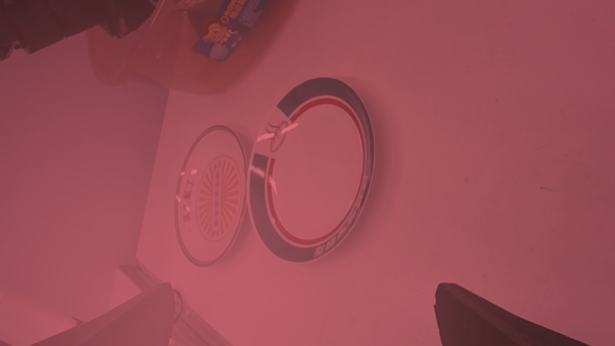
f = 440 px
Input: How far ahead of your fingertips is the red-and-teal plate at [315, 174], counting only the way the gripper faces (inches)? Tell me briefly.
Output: I'd say 11 inches.
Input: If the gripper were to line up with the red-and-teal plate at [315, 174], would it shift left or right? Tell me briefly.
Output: Right!
